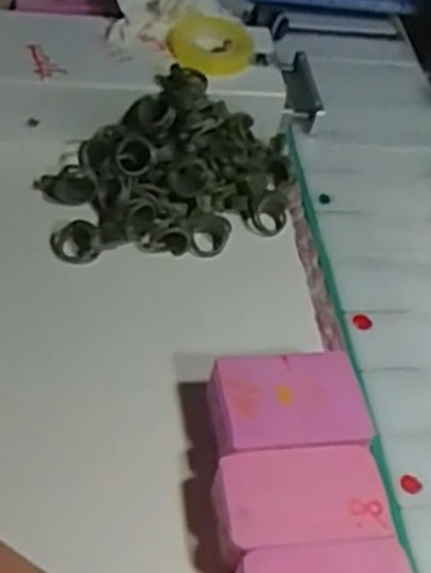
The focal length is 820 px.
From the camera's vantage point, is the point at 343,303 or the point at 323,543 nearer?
the point at 323,543

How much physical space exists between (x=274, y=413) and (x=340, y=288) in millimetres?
113

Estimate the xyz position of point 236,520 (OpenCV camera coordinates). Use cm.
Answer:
(0.9, 9.6, 33.0)

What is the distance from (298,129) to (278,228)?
3.26 inches

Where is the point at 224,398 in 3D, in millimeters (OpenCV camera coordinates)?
(4, 51, 369)

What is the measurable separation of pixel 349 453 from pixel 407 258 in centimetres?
15.7

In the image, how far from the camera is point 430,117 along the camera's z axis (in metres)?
0.566

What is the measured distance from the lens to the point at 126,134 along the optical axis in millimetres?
474

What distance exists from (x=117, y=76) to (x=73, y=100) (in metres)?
0.030

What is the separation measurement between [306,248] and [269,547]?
0.666 feet

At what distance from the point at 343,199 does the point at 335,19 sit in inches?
8.47

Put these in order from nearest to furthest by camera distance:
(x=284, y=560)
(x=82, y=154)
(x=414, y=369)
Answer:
(x=284, y=560), (x=414, y=369), (x=82, y=154)

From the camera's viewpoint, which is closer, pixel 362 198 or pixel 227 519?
pixel 227 519

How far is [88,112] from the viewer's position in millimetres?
485

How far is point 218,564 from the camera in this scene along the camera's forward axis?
13.48 inches

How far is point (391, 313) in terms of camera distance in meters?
0.447

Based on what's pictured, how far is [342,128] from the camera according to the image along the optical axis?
1.779ft

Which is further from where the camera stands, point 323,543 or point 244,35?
point 244,35

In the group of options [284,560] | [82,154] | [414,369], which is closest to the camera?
[284,560]

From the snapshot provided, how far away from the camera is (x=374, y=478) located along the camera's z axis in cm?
35.4

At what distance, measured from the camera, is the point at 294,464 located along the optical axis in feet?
1.159

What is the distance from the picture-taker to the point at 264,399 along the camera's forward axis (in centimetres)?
36.9

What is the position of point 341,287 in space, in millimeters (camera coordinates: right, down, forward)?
(70, 1, 456)
